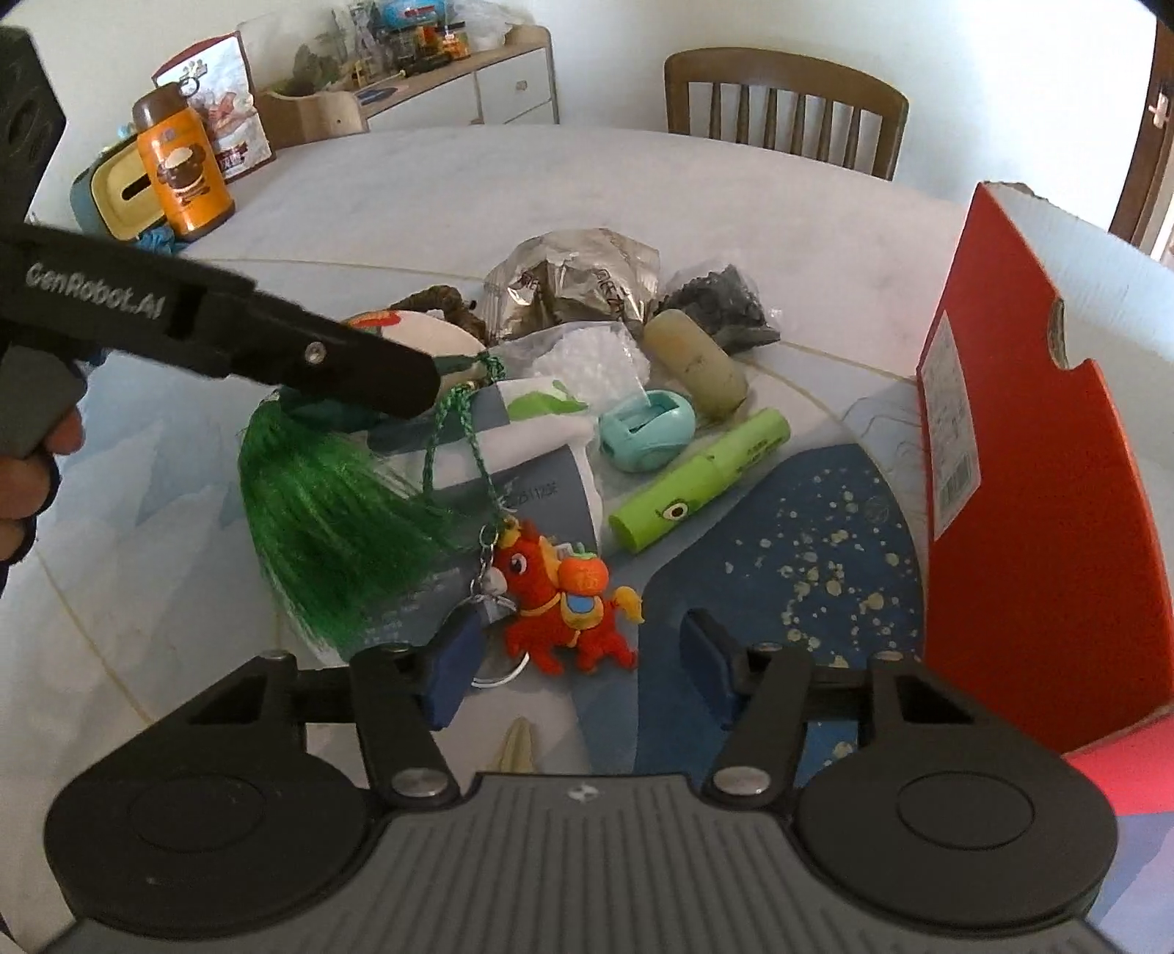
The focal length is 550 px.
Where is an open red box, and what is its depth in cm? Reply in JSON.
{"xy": [1028, 478], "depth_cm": 11.4}
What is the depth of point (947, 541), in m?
0.164
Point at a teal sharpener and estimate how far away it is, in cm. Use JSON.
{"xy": [646, 434], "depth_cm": 19.9}
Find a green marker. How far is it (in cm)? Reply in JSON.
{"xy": [698, 485], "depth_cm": 18.9}
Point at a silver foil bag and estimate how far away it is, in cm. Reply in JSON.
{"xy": [580, 287], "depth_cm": 23.1}
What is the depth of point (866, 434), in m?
0.217
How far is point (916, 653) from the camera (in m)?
0.158
